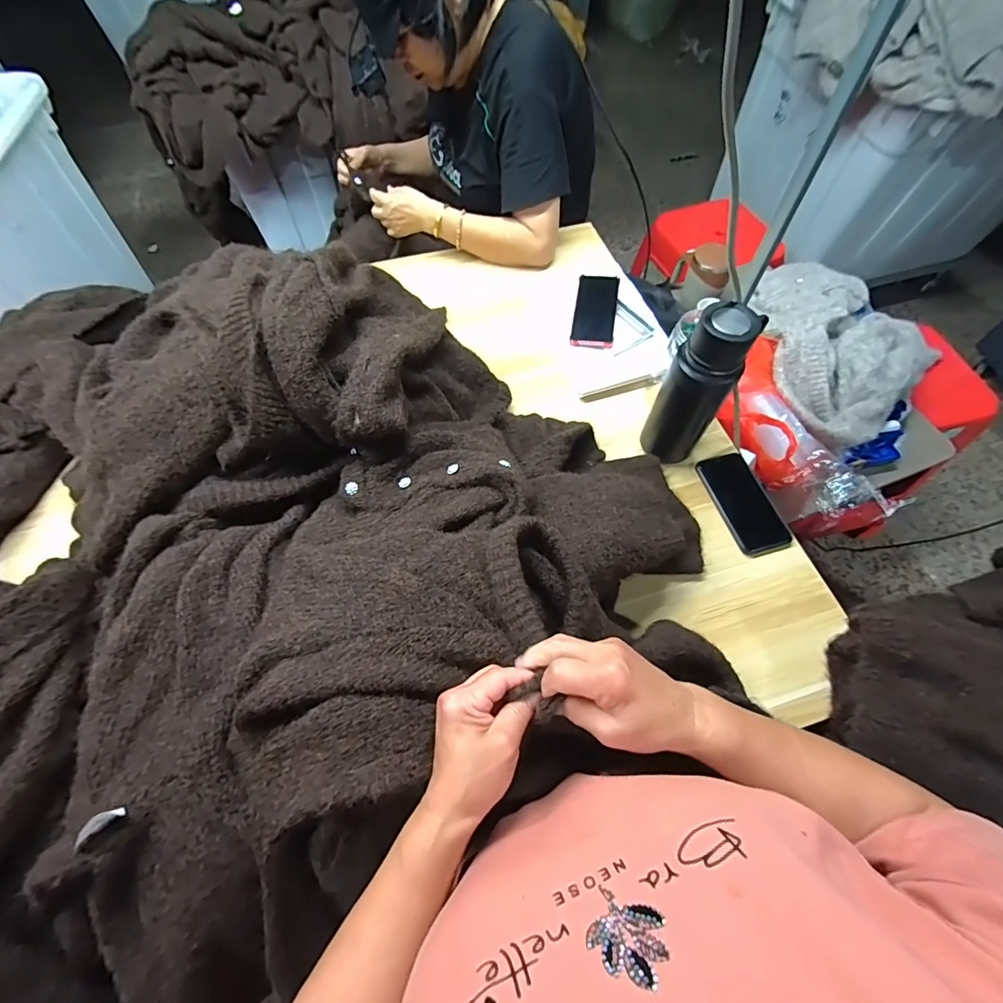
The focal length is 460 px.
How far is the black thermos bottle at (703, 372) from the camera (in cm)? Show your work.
Opposite edges: (745, 304), (651, 455)
Physical span across the view ≈ 24.3 cm
Span in pixels = √((745 - 651)² + (455 - 304)²) = 178 px
Distance from the camera = focal length × physical span / span in pixels = 460 × 24.3 / 178 = 62.8 cm
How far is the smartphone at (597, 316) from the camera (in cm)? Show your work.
Opposite edges: (600, 276), (591, 348)
Physical span across the view ≈ 13.6 cm
Span in pixels = √((600 - 591)² + (348 - 276)²) = 73 px
Distance from the camera = focal length × physical span / span in pixels = 460 × 13.6 / 73 = 85.7 cm
